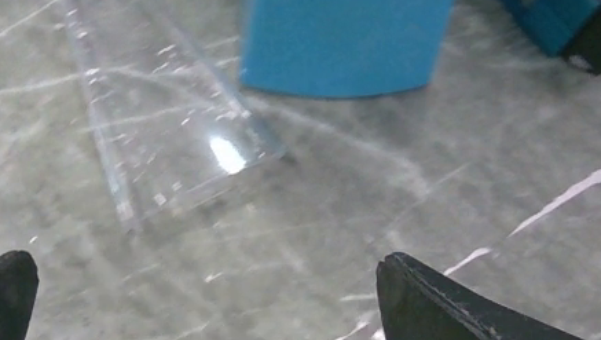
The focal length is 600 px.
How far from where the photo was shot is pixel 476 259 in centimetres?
26.8

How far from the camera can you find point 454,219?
0.27 m

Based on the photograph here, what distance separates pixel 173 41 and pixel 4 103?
0.09 metres

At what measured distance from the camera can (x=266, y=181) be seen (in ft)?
0.89

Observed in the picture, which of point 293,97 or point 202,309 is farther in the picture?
point 293,97

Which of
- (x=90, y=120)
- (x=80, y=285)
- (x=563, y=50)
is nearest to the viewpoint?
(x=80, y=285)

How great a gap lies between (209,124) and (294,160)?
44 millimetres

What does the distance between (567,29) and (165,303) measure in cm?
22.1

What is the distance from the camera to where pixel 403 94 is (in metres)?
0.30

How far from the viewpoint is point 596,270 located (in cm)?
27.2

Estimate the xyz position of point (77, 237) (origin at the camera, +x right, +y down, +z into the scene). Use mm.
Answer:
(-99, 30, 253)

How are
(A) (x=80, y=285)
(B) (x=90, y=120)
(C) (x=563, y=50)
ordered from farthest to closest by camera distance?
(C) (x=563, y=50) → (B) (x=90, y=120) → (A) (x=80, y=285)

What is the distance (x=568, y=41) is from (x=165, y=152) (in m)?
0.20

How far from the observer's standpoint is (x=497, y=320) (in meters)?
0.10

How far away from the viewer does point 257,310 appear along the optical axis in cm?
25.0

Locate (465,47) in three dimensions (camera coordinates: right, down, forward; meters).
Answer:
(0.080, -0.061, 0.311)

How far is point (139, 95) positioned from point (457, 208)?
0.514 feet

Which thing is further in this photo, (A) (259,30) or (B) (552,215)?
(B) (552,215)

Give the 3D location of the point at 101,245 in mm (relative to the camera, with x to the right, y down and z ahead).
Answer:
(-88, 33, 253)

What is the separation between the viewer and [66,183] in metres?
0.26

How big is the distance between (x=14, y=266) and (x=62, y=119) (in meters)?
0.16

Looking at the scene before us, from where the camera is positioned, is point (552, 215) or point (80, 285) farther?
point (552, 215)

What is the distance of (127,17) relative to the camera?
0.30m
